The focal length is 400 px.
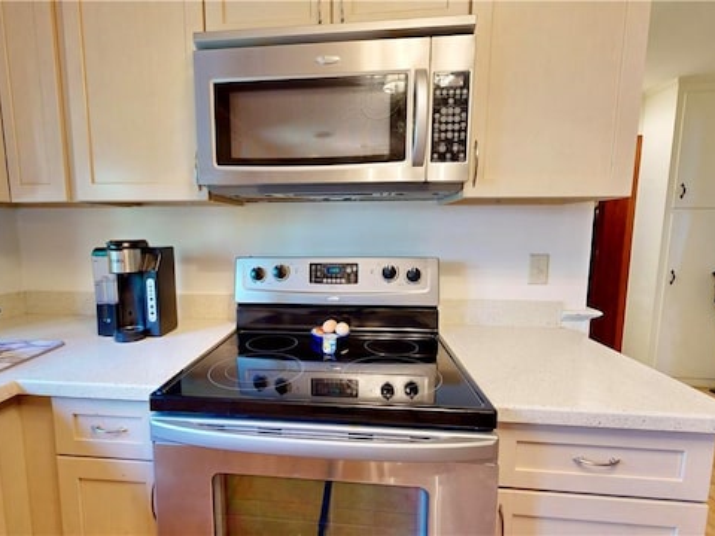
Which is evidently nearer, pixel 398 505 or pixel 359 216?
pixel 398 505

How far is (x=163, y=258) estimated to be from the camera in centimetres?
131

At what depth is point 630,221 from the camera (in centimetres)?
294

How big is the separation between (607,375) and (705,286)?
2901mm

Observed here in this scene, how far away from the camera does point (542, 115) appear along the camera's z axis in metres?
1.18

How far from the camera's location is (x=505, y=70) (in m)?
1.16

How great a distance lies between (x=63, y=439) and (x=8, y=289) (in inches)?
38.8

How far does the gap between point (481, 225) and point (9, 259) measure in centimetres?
192

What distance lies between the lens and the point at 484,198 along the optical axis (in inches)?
50.0

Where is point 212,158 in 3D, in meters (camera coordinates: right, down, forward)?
(-0.43, -0.32, 1.12)

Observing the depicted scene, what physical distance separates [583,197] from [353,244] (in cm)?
75

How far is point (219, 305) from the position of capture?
1558mm

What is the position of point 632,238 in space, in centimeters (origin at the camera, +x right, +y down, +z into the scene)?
(212, -23, 327)

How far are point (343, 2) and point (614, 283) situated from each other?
2.82m

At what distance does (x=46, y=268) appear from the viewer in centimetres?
159

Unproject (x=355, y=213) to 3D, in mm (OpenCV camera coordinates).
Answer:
(-15, -207, 1510)

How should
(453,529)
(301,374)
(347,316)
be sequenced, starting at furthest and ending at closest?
1. (347,316)
2. (301,374)
3. (453,529)

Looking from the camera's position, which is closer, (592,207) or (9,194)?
(9,194)

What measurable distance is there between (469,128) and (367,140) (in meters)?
0.28

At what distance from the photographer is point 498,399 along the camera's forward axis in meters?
0.90

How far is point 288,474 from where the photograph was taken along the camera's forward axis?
33.1 inches

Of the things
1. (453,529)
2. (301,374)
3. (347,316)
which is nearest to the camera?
(453,529)

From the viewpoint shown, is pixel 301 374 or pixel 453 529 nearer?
pixel 453 529
